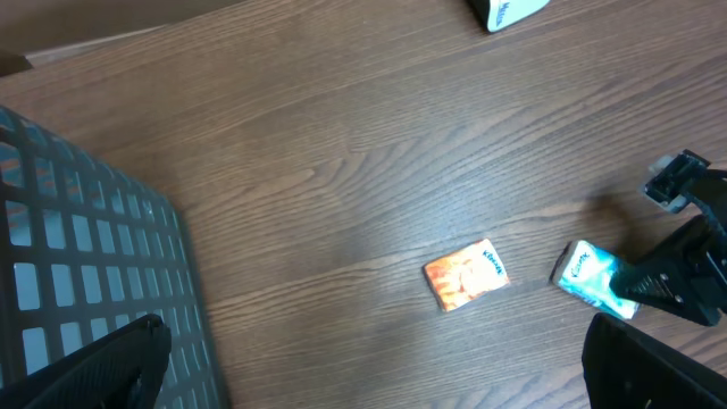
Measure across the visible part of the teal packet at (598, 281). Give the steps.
Actual span ~ 5.3 cm
Edges: (588, 303), (612, 255)
Span in the image = sqrt((612 - 588)**2 + (303 - 255)**2) = 54 px
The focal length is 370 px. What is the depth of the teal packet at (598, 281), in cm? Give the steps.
Depth = focal length * actual span / span in the image = 370 * 5.3 / 54 = 36.3 cm
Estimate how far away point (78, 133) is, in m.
0.479
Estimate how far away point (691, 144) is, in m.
0.404
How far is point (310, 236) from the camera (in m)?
0.427
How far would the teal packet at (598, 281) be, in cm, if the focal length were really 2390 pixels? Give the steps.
Depth = focal length * actual span / span in the image = 2390 * 5.3 / 54 = 234.6 cm
